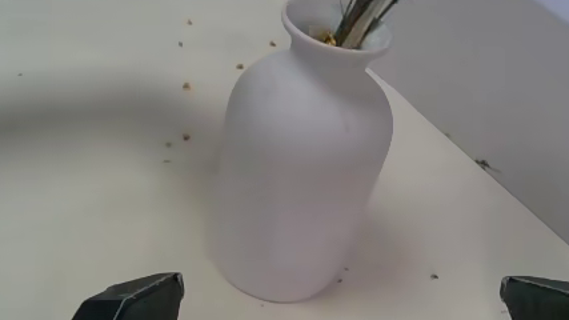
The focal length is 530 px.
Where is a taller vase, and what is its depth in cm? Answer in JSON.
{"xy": [307, 135], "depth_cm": 21.8}
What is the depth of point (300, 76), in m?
0.214
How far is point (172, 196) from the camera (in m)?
0.329
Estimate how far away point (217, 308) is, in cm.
28.1
